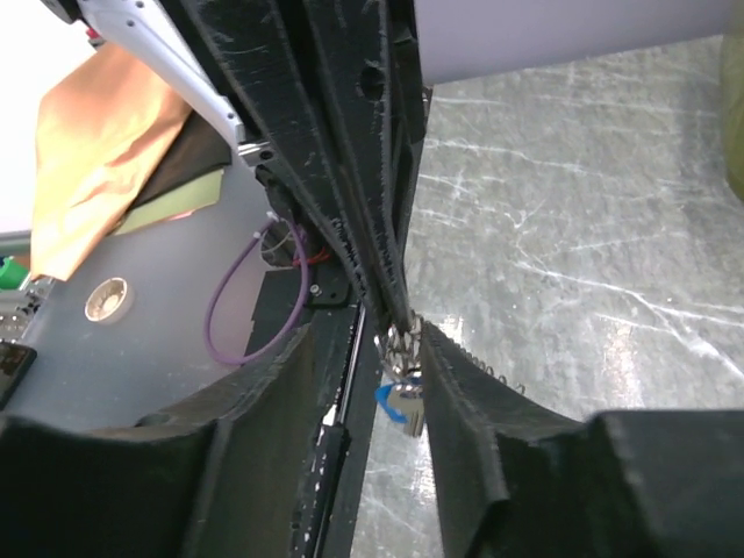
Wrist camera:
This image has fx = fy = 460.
(1) For alignment with the silver key at (407, 398), is a left correction of the hand required? True or false?
Solution: false
